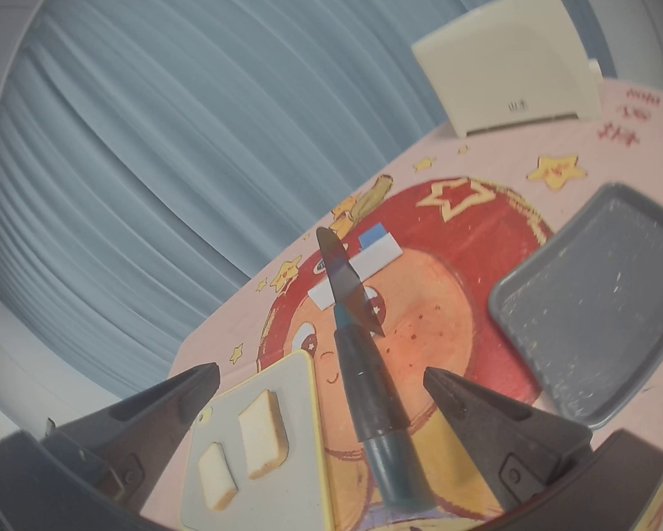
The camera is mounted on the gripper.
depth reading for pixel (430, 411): 0.118 m
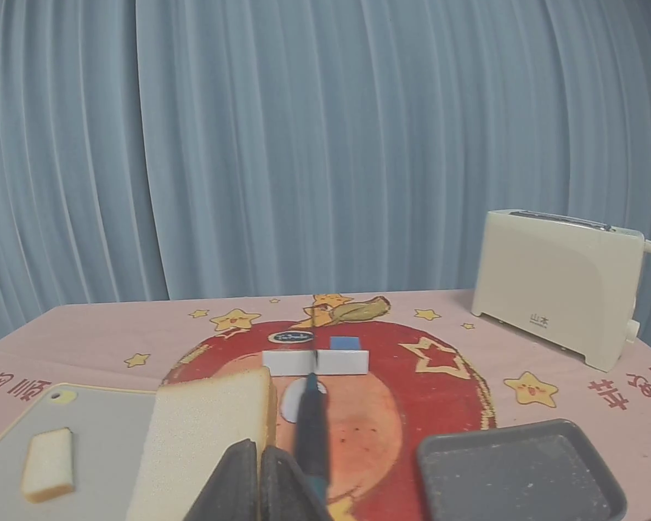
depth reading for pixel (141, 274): 0.972 m
